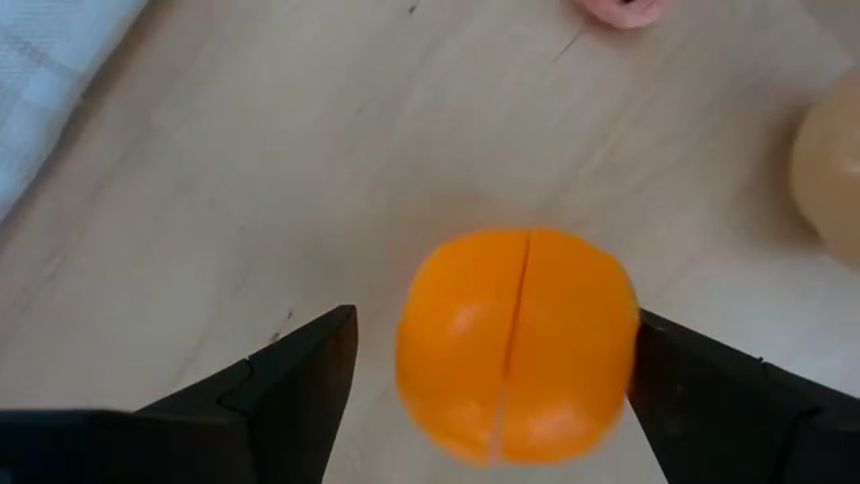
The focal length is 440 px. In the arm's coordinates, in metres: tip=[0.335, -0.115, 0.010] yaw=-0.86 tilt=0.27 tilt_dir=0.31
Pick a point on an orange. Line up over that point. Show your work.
Orange: pixel (518, 343)
Where the gripper would land: (474, 322)
Offset right in the picture: about 0.003 m
Offset up in the picture: about 0.002 m
Picture right, in the arm's axes = (cos(yaw), sin(yaw)) = (cos(-0.86), sin(-0.86)) = (0.652, -0.758)
Picture up, in the arm's axes = (-sin(yaw), cos(yaw)) = (0.758, 0.652)
Move = offset right * picture right + offset up * picture up = 0.003 * (0.652, -0.758) + 0.002 * (0.758, 0.652) = (0.003, -0.001) m
Target = tip + move = (0.335, -0.115) + (0.003, -0.001) = (0.338, -0.116) m
Length of the move = sqrt(0.003^2 + (-0.001)^2) = 0.003 m
Already lined up (within 0.02 m)? 0.003 < 0.02, so yes
